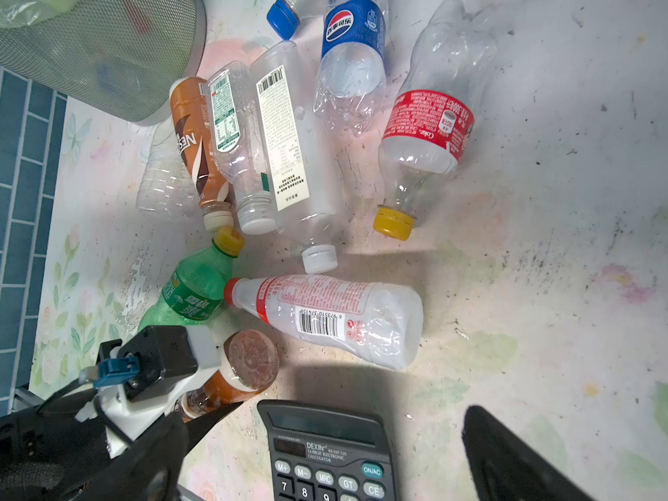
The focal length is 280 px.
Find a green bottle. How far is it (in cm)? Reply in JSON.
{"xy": [191, 298], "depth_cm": 29.5}
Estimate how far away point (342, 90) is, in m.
0.23
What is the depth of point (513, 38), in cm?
22.8
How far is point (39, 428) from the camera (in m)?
0.17
